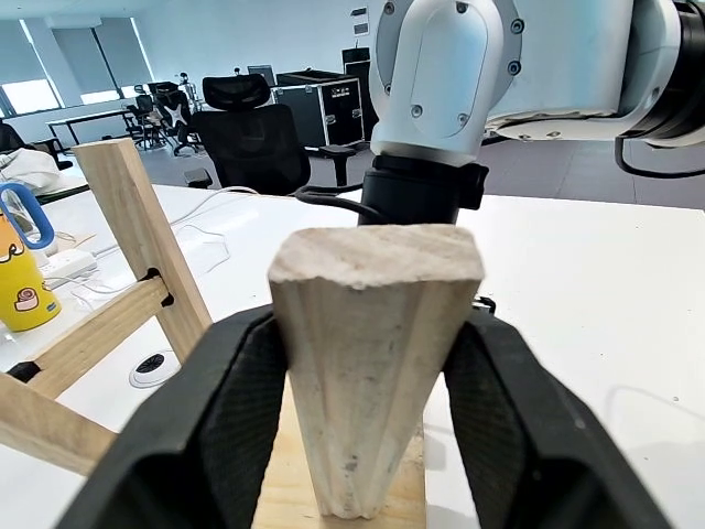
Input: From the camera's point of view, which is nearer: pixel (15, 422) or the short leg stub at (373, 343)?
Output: the short leg stub at (373, 343)
